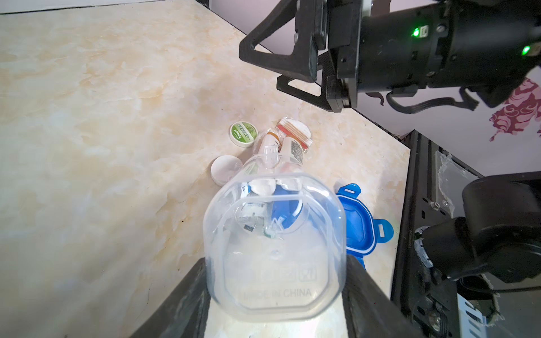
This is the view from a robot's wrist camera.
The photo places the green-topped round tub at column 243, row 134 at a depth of 31 cm.
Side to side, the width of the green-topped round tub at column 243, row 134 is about 5 cm.
